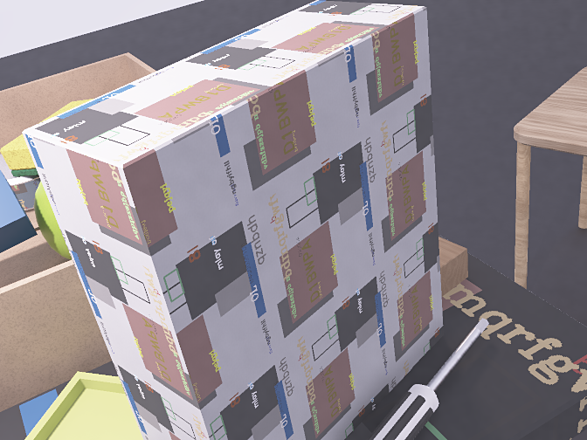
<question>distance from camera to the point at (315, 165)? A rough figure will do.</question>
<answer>~27 centimetres</answer>
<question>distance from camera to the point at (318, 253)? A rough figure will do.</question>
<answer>~28 centimetres</answer>
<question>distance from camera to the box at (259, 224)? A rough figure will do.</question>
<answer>~25 centimetres</answer>
